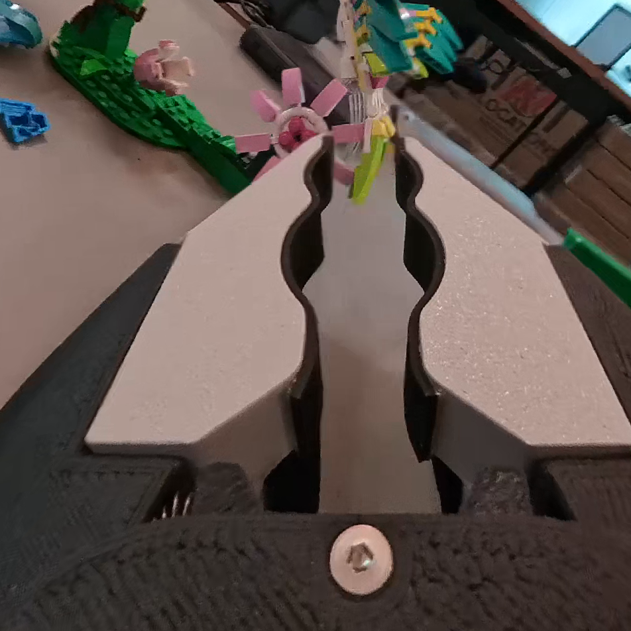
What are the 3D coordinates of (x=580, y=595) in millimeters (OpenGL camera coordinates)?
(24, -24, -53)

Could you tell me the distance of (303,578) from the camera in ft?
0.18

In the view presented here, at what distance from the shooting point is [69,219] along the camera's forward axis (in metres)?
0.21

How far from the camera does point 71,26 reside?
27.1 cm

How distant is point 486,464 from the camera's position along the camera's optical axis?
0.237 ft

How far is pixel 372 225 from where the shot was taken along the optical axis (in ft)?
1.14

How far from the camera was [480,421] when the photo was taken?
0.07m

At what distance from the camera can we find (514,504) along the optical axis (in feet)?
0.20

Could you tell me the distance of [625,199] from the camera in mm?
3467

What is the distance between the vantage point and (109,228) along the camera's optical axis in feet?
0.72
